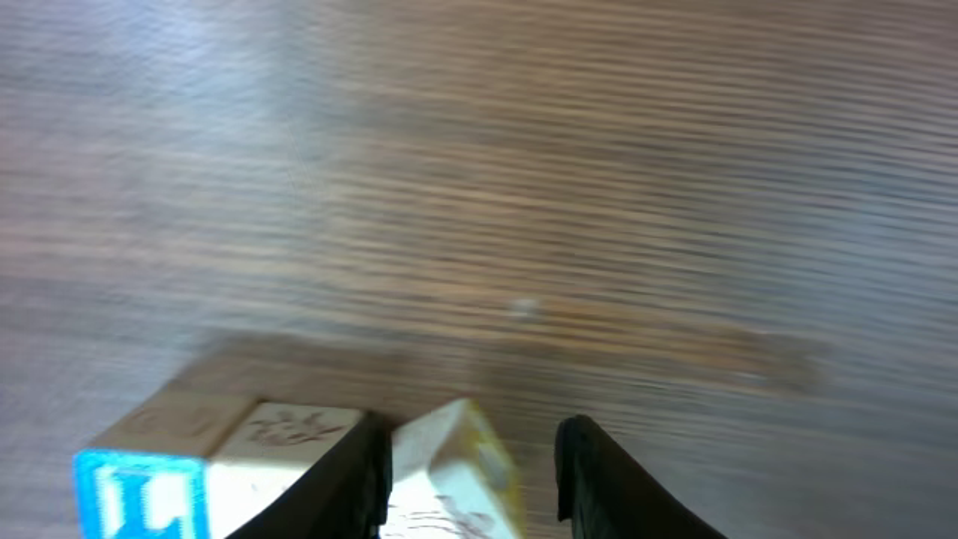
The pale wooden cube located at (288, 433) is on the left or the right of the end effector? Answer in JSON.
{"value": "left"}

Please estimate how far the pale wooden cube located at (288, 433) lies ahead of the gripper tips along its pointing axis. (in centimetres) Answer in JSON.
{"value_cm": 2.3}

